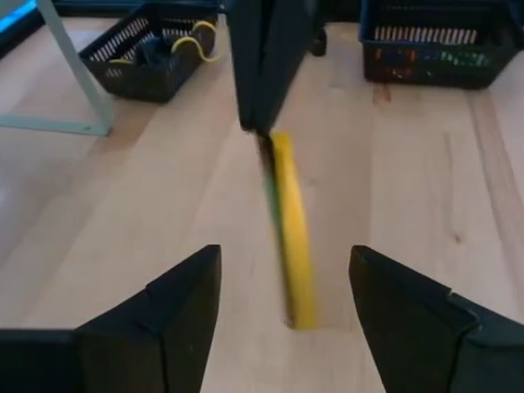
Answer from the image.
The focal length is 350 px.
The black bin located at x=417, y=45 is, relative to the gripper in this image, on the right.
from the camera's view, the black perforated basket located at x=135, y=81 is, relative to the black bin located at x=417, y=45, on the left.
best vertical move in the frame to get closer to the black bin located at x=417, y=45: up
